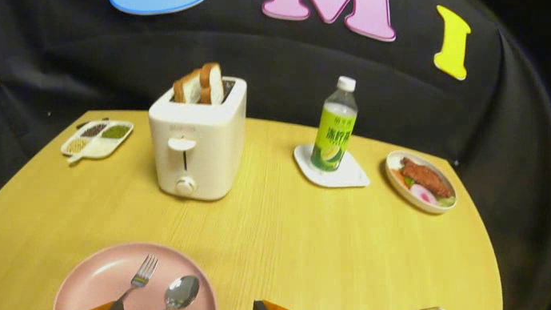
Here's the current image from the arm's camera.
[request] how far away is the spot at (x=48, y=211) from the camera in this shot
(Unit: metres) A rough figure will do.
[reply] 0.33 metres from the camera.
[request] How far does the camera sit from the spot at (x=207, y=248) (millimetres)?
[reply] It's about 334 millimetres away.
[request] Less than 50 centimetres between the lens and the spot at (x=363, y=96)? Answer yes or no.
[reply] No.
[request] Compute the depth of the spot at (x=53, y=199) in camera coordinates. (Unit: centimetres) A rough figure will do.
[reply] The camera is 36 centimetres from the spot at (x=53, y=199).
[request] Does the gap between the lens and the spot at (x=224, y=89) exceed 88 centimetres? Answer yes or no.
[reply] No.
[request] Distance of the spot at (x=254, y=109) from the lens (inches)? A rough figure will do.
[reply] That's 29 inches.
